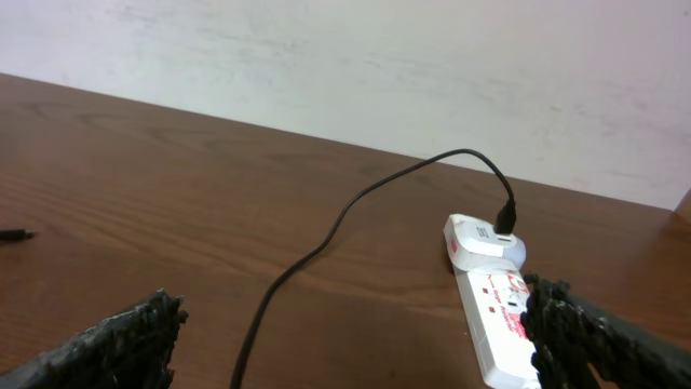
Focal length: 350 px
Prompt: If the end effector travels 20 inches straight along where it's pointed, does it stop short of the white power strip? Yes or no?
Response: no

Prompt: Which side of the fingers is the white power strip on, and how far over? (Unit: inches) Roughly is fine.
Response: 5 inches to the right

